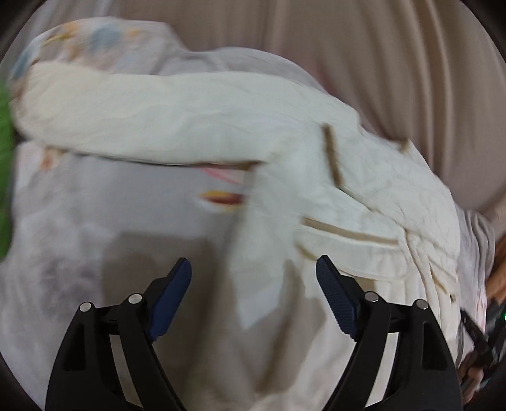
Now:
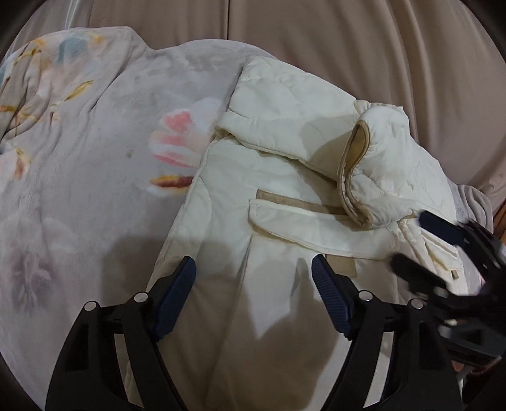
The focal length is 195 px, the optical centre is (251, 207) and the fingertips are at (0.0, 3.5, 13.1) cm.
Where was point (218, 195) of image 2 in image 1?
[267, 218]
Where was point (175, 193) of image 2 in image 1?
[226, 210]
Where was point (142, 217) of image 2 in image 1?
[194, 231]
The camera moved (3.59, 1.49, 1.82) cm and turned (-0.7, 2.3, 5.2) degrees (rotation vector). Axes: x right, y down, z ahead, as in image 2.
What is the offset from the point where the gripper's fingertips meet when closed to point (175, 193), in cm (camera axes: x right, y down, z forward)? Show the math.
In image 1: (226, 210)
Lens distortion: too large to triangulate
Depth ≈ 16.3 cm
Right of the camera ≈ -6.6 cm
Down from the camera ≈ -1.2 cm
Offset = (right, down, depth) - fingertips = (-6.6, -1.2, 16.3) - (0.0, 3.5, 13.1) = (-6.6, -4.7, 3.2) cm
Between the fingers? no
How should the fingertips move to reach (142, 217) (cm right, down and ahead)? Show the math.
In image 1: (194, 231)
Lens distortion: too large to triangulate
Depth ≈ 13.9 cm
Right of the camera ≈ -8.7 cm
Down from the camera ≈ 0.8 cm
Offset = (right, down, depth) - fingertips = (-8.7, 0.8, 13.9) - (0.0, 3.5, 13.1) = (-8.7, -2.7, 0.8) cm
Between the fingers? no
